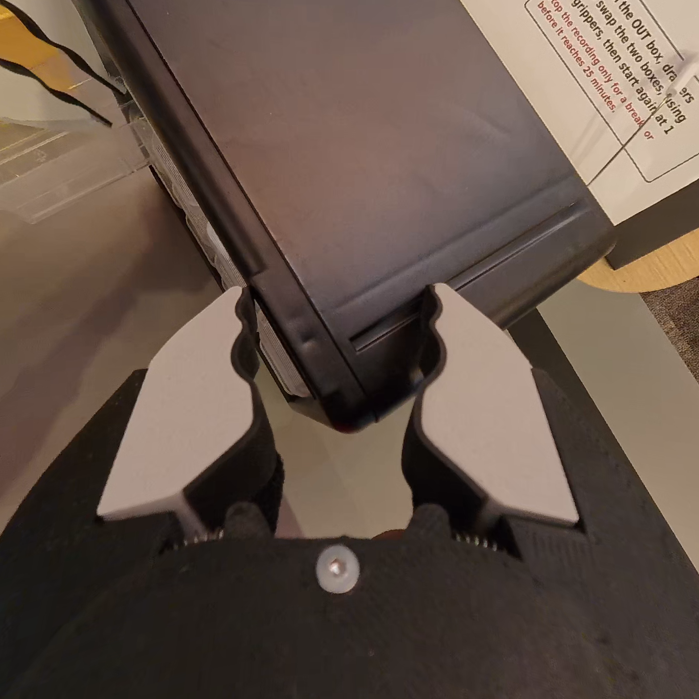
Find the depth of point (257, 95). Measure in centimeters. -> 13.4 centimetres
checking depth order, point (274, 100) or point (272, 497) nearer the camera? -> point (274, 100)
how far past point (449, 687) is point (206, 350), depth-wise
Measure in centimeters. -> 4.9 centimetres
